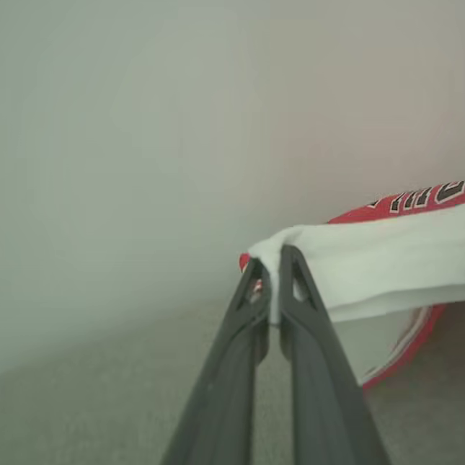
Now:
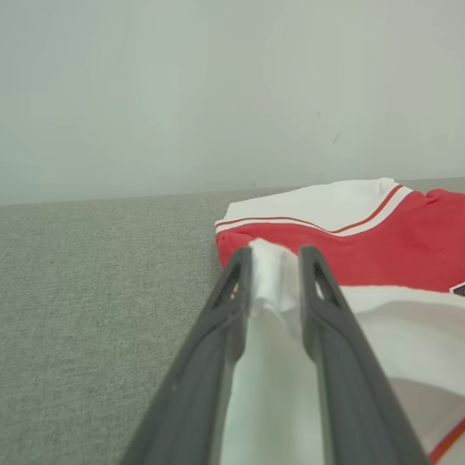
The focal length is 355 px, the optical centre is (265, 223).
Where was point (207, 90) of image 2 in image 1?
[273, 152]
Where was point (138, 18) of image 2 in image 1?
[190, 101]
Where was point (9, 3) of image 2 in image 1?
[65, 122]
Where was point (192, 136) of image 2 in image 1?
[266, 202]
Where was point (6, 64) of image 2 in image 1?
[74, 182]
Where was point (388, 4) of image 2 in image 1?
[443, 8]
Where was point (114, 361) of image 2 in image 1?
out of view
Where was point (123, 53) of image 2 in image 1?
[183, 140]
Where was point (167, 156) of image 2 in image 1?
[245, 228]
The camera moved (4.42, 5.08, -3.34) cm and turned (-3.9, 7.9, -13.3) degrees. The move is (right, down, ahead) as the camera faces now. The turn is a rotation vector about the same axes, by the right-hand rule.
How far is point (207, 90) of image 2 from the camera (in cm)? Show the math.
Same point in image 1: (273, 152)
Lens distortion: small
Without the rotation = (273, 152) rotated by (3.9, -7.9, 13.3) degrees = (243, 125)
Shift in x = 243 - 207 = 36 px
Pixels from centre = 243 - 265 = -22 px
Depth = (focal length * move right - pixels from centre * move ahead) / shift = (355 * 4.42 - (-22) * (-3.34)) / 36 = (1569.1 - 73.48) / 36 = 1495.62 / 36 = 41.5 cm
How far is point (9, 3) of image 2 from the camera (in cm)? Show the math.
Same point in image 1: (65, 122)
Lens distortion: too large to triangulate
Estimated depth: about 33.0 cm
